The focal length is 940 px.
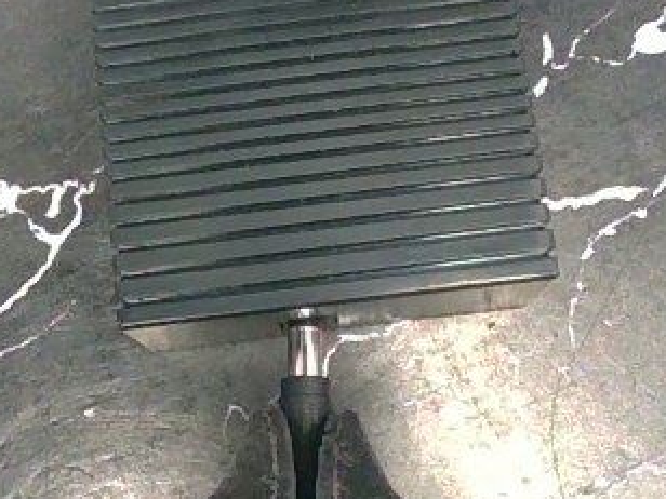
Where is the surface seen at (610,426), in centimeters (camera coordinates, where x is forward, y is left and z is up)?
(16.0, -4.8, -3.0)

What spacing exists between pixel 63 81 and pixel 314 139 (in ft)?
0.19

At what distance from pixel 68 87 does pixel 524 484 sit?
10.7 cm

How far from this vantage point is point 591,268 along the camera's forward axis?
165 millimetres

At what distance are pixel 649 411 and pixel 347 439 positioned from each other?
62 mm

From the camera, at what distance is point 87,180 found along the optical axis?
0.17 meters

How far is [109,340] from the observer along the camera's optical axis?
0.16 metres

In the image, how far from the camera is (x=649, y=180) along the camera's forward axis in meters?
0.17

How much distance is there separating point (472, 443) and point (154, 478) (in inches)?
2.16

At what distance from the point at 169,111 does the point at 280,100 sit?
1.6 centimetres

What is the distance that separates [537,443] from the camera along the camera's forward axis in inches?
6.27

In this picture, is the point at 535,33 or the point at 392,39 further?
the point at 535,33

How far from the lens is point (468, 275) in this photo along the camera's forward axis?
0.441ft

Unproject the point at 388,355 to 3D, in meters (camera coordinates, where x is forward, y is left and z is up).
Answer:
(0.162, -0.009, -0.018)

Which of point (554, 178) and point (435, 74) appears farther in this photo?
point (554, 178)

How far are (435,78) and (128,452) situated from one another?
8.1 centimetres

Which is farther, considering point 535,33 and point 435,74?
point 535,33

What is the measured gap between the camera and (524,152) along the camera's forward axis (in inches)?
5.45

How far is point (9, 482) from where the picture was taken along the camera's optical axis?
159 mm

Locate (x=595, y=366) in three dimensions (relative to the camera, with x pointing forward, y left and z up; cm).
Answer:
(16.2, -4.5, -2.0)

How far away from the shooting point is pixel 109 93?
142 mm
